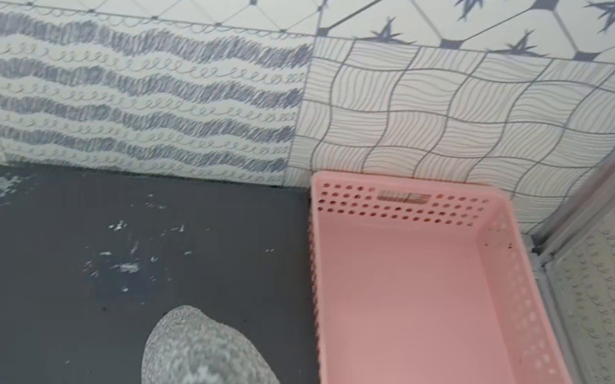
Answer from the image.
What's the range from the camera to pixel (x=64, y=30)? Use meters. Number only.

0.509

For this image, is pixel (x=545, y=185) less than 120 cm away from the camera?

Yes

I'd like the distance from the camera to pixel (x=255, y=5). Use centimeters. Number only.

51.5

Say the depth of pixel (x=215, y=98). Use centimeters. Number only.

58.9

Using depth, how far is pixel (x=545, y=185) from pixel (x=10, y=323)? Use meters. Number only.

0.695

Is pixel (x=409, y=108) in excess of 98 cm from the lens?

No

